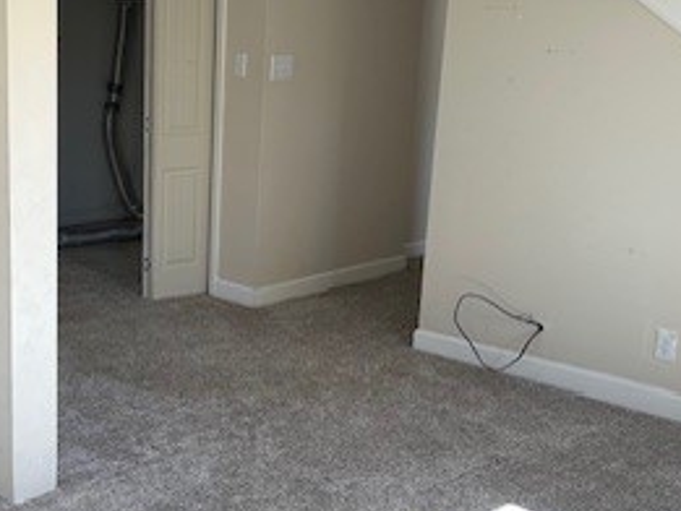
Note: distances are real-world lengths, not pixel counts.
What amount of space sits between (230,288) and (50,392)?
8.46 feet

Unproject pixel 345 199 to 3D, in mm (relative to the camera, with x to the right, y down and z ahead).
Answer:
(17, -309, 6510)

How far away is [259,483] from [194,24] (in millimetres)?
2885

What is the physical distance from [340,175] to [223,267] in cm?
82

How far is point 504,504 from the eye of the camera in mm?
3924

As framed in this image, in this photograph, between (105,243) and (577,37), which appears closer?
(577,37)

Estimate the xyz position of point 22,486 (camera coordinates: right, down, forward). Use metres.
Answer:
(-1.02, 0.75, 3.60)

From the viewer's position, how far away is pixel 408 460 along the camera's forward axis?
4.23 metres

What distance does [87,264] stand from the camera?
22.1ft

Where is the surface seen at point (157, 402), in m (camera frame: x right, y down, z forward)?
(-0.73, 0.60, 4.60)

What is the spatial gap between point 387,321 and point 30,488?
106 inches

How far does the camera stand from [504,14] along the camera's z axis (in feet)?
16.7

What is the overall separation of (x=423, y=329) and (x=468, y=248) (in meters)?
0.46

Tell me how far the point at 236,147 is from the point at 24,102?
269cm

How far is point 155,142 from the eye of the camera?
19.5 feet

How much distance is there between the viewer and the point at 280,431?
14.4 ft

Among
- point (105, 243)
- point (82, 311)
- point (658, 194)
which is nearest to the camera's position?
point (658, 194)

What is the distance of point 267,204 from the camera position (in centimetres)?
605

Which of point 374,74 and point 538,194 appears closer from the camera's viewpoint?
point 538,194

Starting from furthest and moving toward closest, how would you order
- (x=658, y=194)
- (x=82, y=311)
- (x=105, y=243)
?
(x=105, y=243) > (x=82, y=311) > (x=658, y=194)

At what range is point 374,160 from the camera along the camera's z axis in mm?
6635

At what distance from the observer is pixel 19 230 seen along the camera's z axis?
11.3 ft
